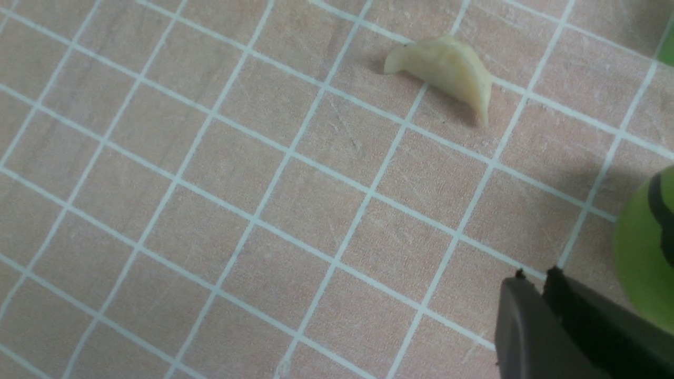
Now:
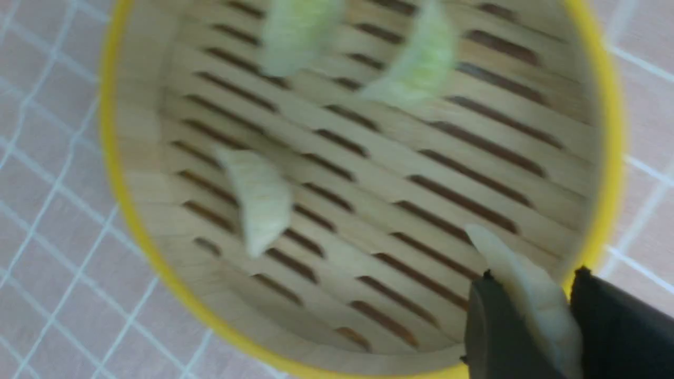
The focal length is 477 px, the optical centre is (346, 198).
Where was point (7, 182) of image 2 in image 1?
out of view
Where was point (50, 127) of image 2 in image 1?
out of view
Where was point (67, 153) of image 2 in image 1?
out of view
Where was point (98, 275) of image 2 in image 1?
out of view
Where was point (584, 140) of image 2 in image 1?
out of view
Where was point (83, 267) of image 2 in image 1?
out of view
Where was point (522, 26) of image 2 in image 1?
out of view
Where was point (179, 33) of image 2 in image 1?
out of view
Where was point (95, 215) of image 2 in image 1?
out of view
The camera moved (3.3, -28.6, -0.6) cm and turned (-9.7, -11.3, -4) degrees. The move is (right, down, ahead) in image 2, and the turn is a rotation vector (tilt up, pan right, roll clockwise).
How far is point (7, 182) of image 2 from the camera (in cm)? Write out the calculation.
Same point in image 1: out of view, so can't triangulate
Depth by eye ~ 33.5 cm
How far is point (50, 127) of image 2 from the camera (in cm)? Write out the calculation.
Same point in image 1: out of view, so can't triangulate
Depth by eye ~ 32.4 cm
